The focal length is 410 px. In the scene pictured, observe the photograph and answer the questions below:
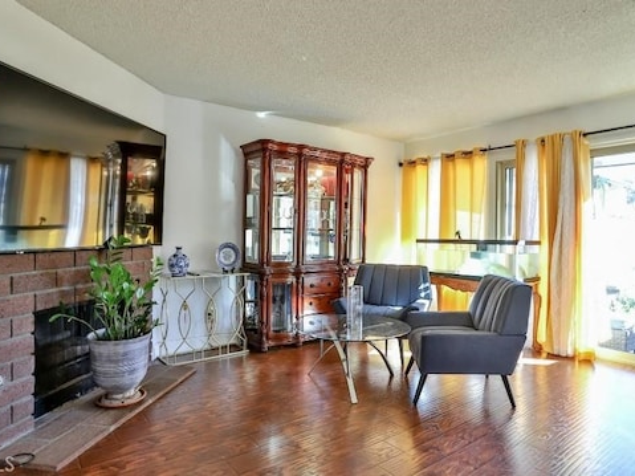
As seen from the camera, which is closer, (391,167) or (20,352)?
(20,352)

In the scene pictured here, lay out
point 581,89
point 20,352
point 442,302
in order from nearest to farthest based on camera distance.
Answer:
1. point 20,352
2. point 581,89
3. point 442,302

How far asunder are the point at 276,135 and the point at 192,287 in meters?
1.83

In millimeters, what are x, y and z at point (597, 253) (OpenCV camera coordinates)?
(2643, 150, 3803)

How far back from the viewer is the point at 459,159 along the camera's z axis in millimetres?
4782

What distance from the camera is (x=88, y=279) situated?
280cm

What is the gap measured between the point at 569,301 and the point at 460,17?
2820 mm

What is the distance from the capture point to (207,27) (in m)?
2.52

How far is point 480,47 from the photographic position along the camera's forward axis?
2678 millimetres

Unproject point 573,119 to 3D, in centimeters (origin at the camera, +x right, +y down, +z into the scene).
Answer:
(248, -114, 390)

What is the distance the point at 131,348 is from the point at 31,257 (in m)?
0.78

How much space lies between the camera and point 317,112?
4262mm

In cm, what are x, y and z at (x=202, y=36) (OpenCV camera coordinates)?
(-74, -130, 264)

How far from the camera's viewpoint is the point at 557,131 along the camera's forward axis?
157 inches

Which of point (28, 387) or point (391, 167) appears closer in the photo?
point (28, 387)

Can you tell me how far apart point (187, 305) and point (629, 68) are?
412 centimetres

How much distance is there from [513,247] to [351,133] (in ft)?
7.57

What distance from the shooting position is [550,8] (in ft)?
7.28

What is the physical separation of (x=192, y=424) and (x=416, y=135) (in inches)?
165

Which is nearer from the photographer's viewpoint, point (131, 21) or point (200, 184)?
point (131, 21)

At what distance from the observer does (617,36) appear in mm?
2514

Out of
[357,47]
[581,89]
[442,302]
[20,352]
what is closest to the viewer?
[20,352]

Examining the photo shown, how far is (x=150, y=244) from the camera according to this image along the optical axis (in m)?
3.43
